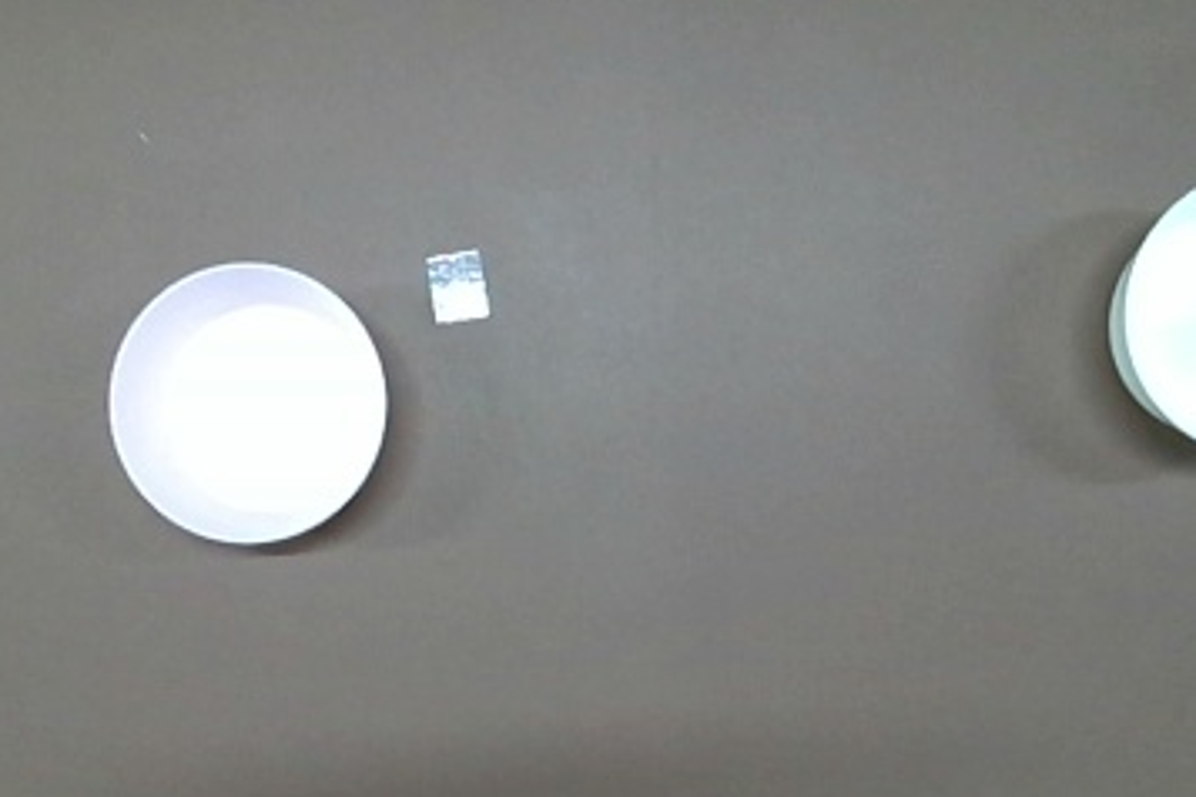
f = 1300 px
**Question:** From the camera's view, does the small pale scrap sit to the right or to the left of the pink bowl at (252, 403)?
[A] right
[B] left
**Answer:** [A]

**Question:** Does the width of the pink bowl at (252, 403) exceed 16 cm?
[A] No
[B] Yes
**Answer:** [A]

